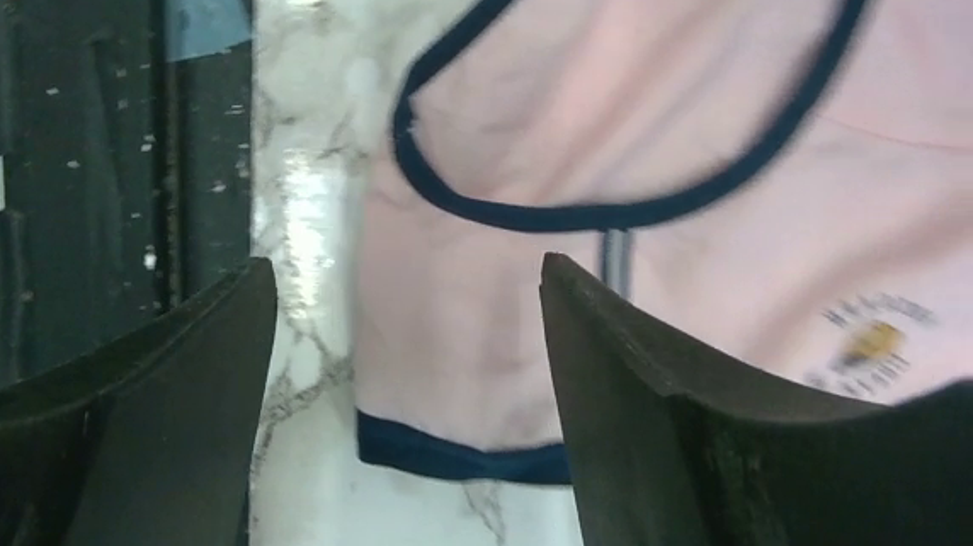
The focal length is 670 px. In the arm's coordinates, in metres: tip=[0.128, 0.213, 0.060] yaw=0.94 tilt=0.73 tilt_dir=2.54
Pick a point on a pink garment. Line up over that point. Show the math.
Pink garment: at (650, 51)
Going straight down, the gripper lands at: (416, 225)
Gap right in the image: about 0.066 m
Gap up in the image: about 0.050 m
Image right, in the arm's axes = (cos(yaw), sin(yaw)) = (cos(0.94), sin(0.94)) = (0.590, 0.808)
Image up, in the arm's axes = (-sin(yaw), cos(yaw)) = (-0.808, 0.590)
Move = gap right * image right + gap up * image up = 0.066 * (0.590, 0.808) + 0.050 * (-0.808, 0.590) = (-0.001, 0.083) m
New position = tip + move = (0.128, 0.213) + (-0.001, 0.083) = (0.127, 0.296) m
Distance to move = sqrt((-0.001)^2 + 0.083^2) = 0.083 m
Lined up to begin with (within 0.02 m)? 0.083 >= 0.02, so no
